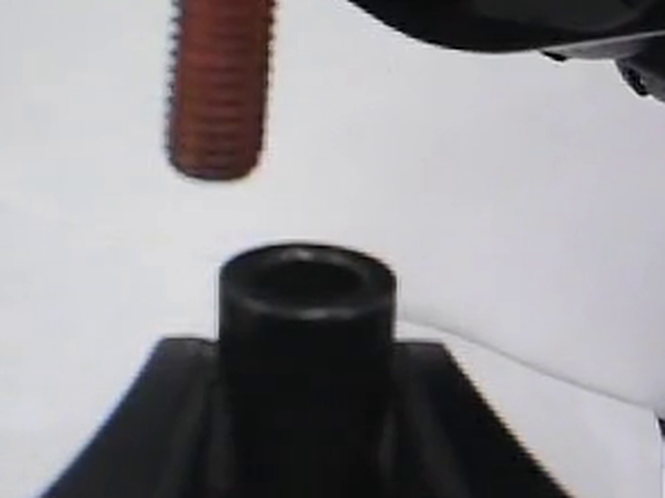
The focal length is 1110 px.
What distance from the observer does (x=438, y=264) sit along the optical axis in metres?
0.743

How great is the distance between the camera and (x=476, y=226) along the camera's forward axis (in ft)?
2.374

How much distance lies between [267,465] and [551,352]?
0.669 metres

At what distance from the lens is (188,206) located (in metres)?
0.766

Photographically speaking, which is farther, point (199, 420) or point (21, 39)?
point (21, 39)

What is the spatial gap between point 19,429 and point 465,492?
55.2 centimetres

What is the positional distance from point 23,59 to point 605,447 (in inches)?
17.63

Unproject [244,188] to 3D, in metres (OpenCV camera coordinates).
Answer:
(-0.059, -0.041, 0.748)

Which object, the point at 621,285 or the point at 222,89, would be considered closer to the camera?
the point at 222,89

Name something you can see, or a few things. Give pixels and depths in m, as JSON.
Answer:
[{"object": "black sleeve", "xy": [305, 427], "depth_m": 0.103}]

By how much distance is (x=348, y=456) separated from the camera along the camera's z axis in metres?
0.105

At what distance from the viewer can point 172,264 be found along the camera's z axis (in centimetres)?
79.5

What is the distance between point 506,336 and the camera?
75.8cm

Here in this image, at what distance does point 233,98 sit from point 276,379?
2.6 centimetres

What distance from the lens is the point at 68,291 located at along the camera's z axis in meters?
0.745

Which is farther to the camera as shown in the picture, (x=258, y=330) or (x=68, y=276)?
(x=68, y=276)

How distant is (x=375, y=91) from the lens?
0.693 m

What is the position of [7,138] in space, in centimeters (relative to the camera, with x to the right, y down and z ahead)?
(-22.9, -7.7, 77.3)
